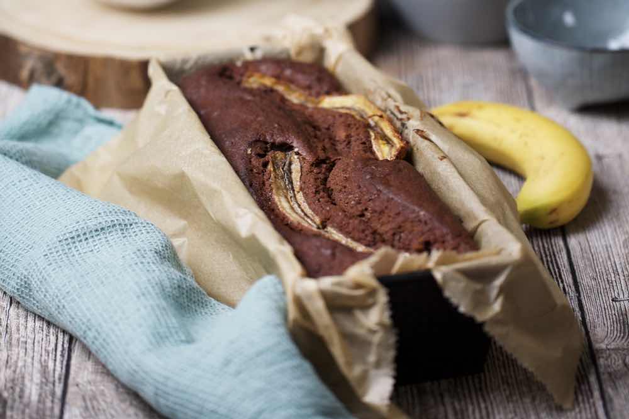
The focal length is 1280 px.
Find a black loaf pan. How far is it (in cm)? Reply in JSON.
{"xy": [431, 332], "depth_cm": 68.5}
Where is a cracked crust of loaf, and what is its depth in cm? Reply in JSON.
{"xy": [323, 167], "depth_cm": 76.7}
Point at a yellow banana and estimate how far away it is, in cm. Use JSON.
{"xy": [527, 156], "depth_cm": 87.4}
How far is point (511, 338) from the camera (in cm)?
67.9
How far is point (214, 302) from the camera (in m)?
0.74
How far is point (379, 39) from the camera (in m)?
1.14
